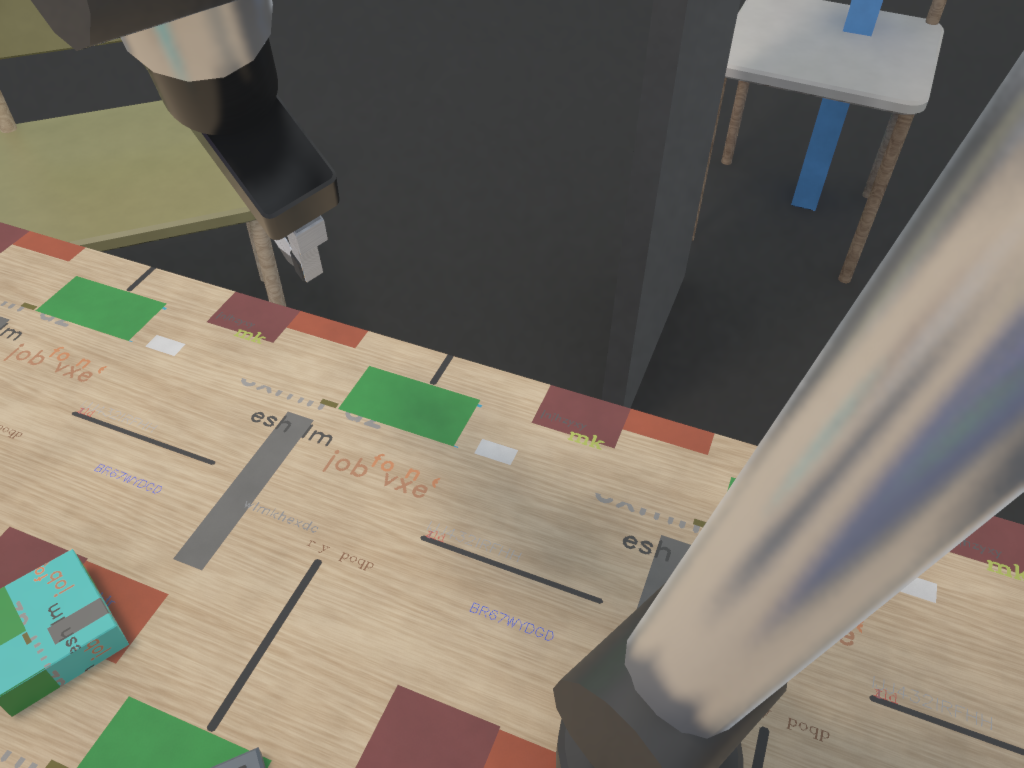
I'm wondering how far the point at (52, 659) is from the point at (9, 541). Give it in centimeters. A rough figure will do. 14
From the camera's point of view, is the point at (556, 689) or the point at (896, 606) farther away? point at (896, 606)
The point at (9, 541) is less than 100 centimetres from camera, true? yes
camera to the point at (276, 0) distance pls
Give it in centimeters. A rough figure will do. 306
Let me know whether the point at (1016, 111) is farther from the camera than 39 centimetres. no
